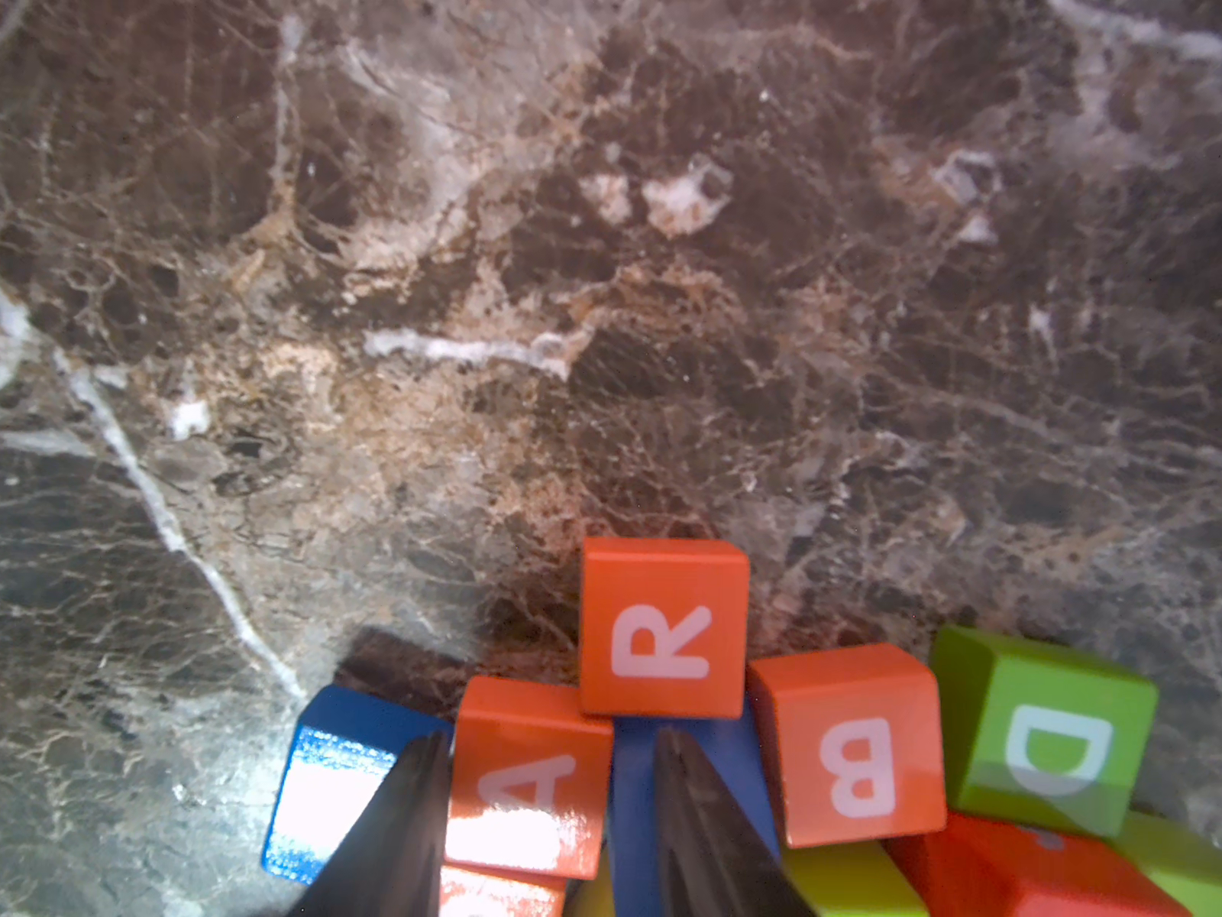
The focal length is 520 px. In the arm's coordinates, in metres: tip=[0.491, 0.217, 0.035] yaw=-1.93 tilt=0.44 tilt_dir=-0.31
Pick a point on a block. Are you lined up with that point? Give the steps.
Block: pixel (533, 778)
Where the gripper would land: (546, 764)
Gap right in the image ≈ -0.002 m
Gap up in the image ≈ -0.002 m
Image right, in the arm's axes = (cos(yaw), sin(yaw)) = (cos(-1.93), sin(-1.93)) = (-0.352, -0.936)
Image up, in the arm's axes = (-sin(yaw), cos(yaw)) = (0.936, -0.352)
Move = gap right * image right + gap up * image up = -0.002 * (-0.352, -0.936) + (-0.002) * (0.936, -0.352) = (-0.001, 0.003) m
New position = tip + move = (0.491, 0.217) + (-0.001, 0.003) = (0.490, 0.220) m
Length of the move = sqrt((-0.001)^2 + 0.003^2) = 0.003 m
Lined up (within 0.02 m)? 0.003 < 0.02, so yes
